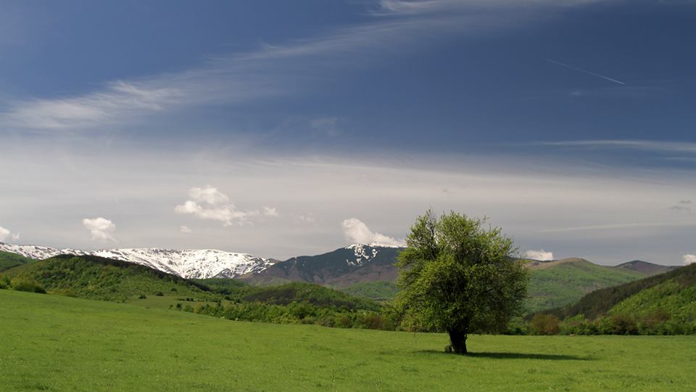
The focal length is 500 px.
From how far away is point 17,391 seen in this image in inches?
1107

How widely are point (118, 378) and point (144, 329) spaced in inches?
1553

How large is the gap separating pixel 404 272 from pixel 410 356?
9.62 meters

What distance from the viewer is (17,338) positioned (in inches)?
1953

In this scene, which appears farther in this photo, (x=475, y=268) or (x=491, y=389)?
(x=475, y=268)

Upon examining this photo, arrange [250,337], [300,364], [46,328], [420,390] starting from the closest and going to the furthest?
[420,390], [300,364], [46,328], [250,337]

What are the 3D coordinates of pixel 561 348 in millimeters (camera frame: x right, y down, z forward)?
(32216, 22918, 76125)

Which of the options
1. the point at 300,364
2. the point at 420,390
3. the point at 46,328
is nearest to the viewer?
the point at 420,390

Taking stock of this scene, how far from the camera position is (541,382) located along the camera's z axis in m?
39.6

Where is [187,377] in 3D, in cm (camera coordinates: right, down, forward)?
(-1206, 1358, 3788)

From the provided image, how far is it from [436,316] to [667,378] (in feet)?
72.1

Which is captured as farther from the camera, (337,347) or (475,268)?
(337,347)

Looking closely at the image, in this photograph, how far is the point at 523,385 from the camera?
125ft

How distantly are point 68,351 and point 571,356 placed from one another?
182 ft

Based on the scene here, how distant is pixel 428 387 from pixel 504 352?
110 ft

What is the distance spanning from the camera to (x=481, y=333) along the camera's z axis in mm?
57250

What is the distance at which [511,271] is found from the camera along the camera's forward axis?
57.4m

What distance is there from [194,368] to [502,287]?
112 feet

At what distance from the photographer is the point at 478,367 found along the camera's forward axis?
47875 mm

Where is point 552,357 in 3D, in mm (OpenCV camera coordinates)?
(24461, 19334, 60469)

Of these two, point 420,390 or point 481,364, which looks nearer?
point 420,390

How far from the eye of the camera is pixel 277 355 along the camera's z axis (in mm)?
55312

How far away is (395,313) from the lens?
196 ft
